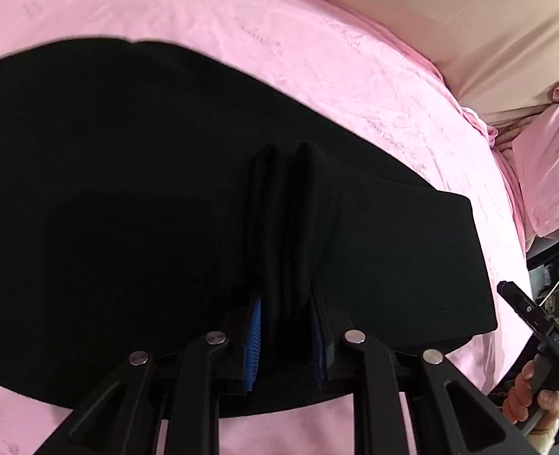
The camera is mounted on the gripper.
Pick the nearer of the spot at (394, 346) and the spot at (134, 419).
spot at (134, 419)
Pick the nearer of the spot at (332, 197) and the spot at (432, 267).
spot at (332, 197)
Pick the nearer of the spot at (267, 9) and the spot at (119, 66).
spot at (119, 66)
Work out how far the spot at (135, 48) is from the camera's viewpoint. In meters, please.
0.127
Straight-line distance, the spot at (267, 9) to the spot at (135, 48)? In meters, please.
0.278
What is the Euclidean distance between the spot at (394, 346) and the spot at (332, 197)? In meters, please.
0.102
